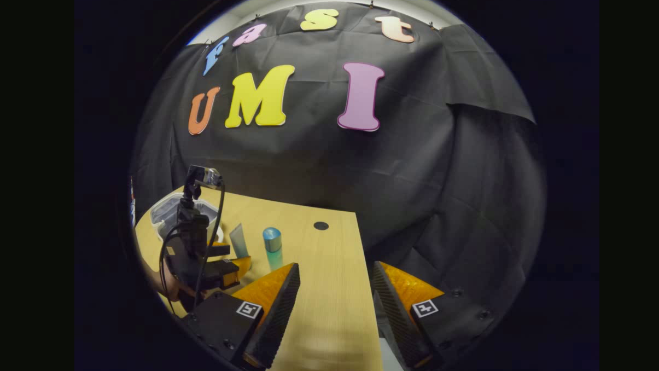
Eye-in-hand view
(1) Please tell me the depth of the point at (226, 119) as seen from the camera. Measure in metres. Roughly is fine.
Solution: About 0.69 m
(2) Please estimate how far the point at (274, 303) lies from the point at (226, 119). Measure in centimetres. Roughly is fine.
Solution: About 89 cm
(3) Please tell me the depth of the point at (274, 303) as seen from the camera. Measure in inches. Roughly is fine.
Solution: About 3 in
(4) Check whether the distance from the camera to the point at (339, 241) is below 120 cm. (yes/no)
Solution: Yes
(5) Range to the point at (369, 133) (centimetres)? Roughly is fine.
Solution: About 67 cm
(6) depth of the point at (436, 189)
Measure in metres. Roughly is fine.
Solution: About 0.74 m
